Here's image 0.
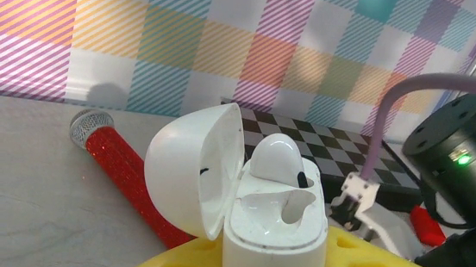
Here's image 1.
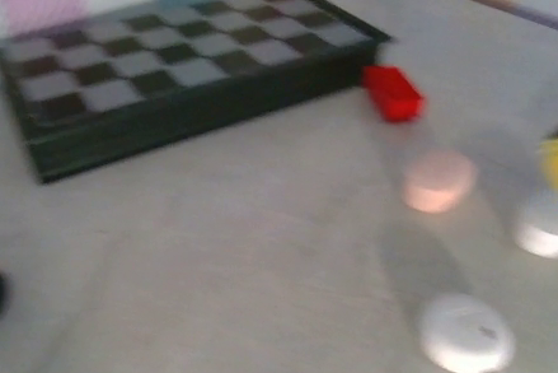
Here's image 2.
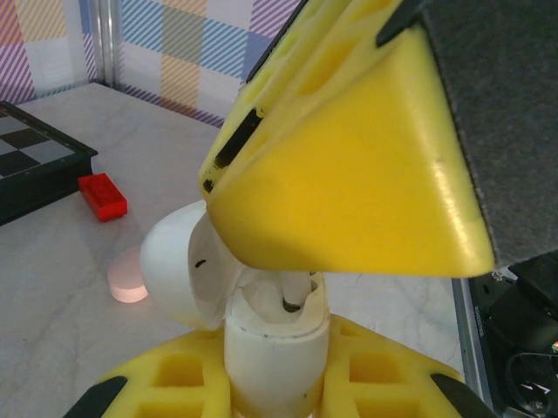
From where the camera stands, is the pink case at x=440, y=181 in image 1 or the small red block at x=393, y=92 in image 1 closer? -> the pink case
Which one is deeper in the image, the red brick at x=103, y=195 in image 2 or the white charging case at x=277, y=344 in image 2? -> That would be the red brick.
